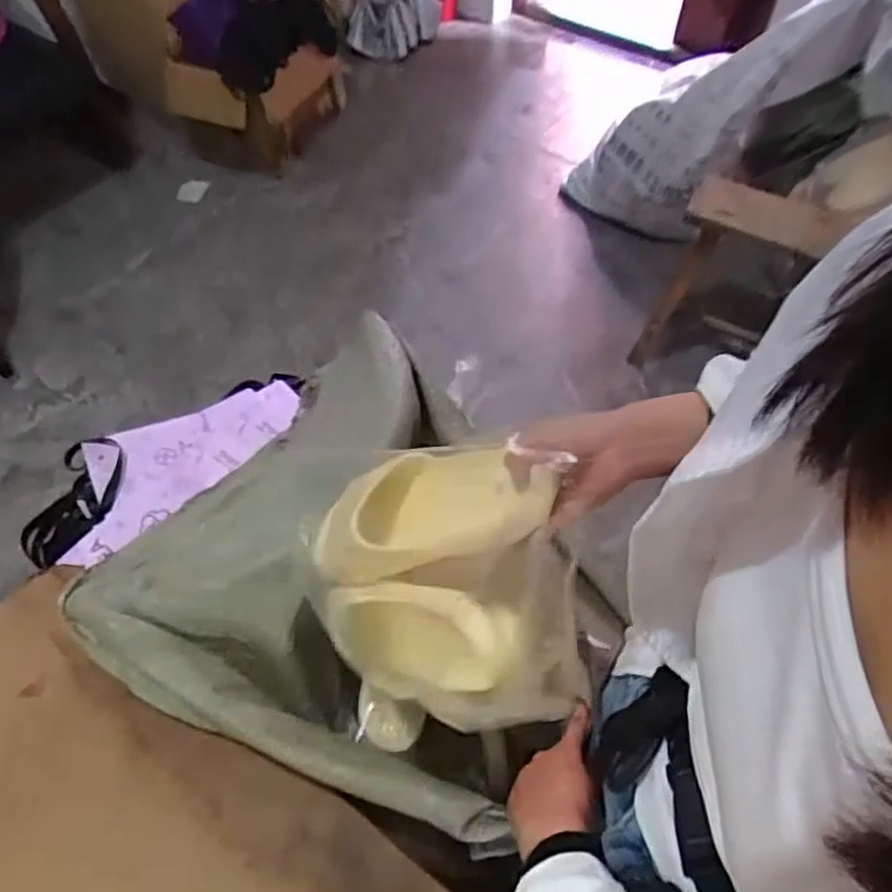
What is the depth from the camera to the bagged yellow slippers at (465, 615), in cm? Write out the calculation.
Edges: (408, 449), (408, 748)
True span across the line of sight ≈ 24.4 cm
Apparent span = 748 - 449 = 299 px
Focal length ≈ 690 px
Depth = focal length * true span / apparent span = 690 * 24.4 / 299 = 56.3 cm
